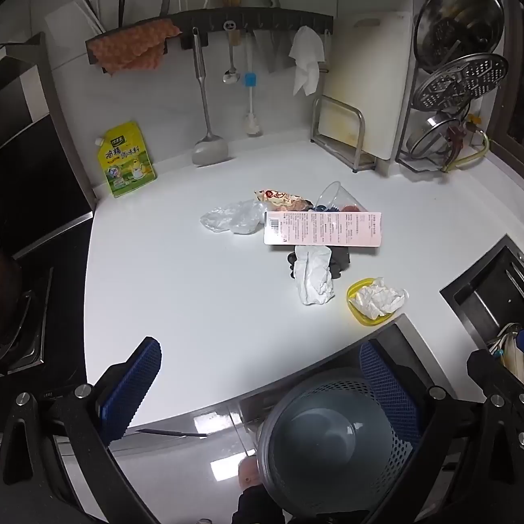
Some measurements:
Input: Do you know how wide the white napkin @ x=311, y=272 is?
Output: about 2.1 in
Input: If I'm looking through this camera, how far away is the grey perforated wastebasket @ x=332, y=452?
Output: about 18.0 in
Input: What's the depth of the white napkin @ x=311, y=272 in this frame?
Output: about 13.8 in
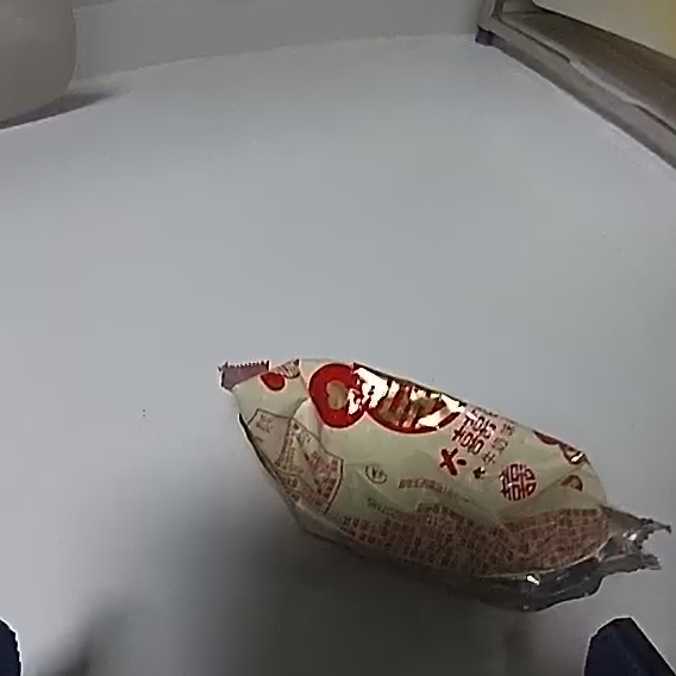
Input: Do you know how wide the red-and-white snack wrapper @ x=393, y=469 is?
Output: about 1.7 in
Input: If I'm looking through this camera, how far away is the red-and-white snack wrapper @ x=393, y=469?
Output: about 7.0 in
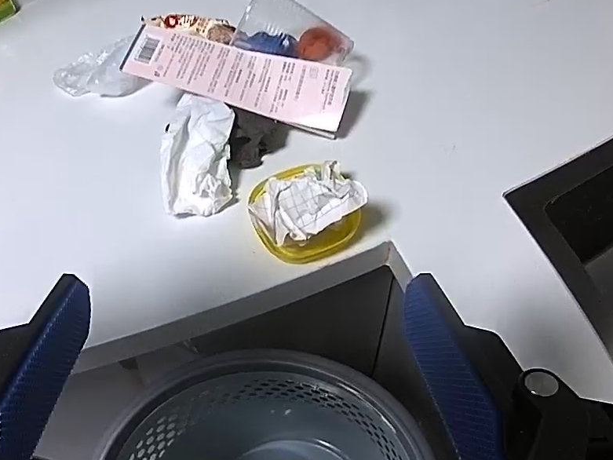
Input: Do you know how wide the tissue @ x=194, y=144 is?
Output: about 2.0 in
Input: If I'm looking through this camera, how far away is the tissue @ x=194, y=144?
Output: about 14.4 in
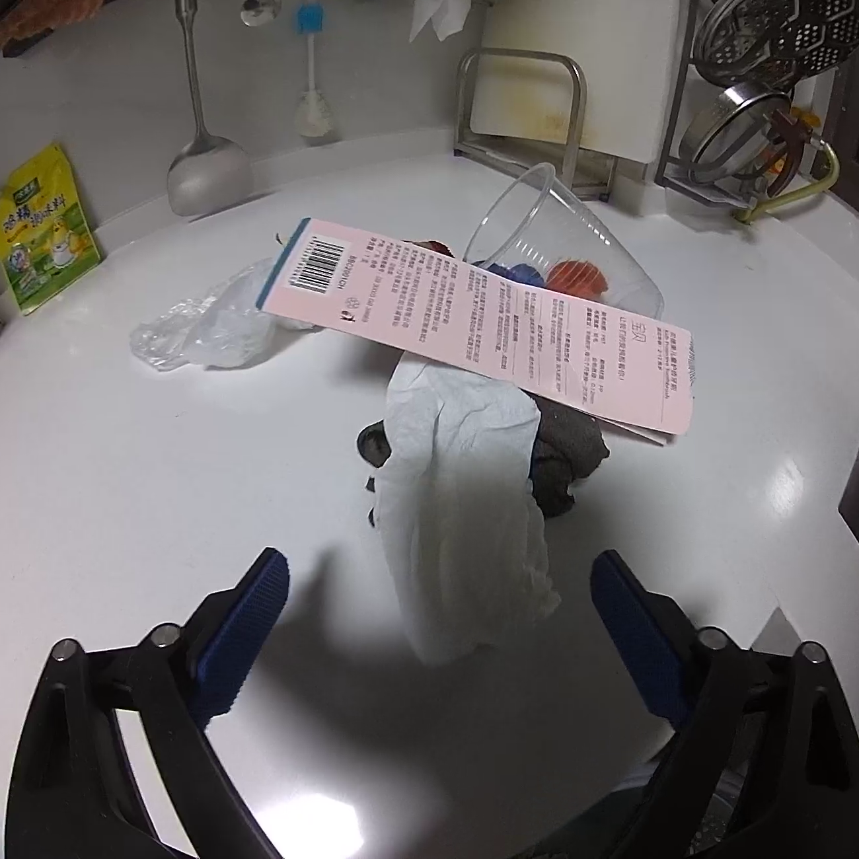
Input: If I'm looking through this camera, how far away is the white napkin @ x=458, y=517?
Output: about 4.8 in
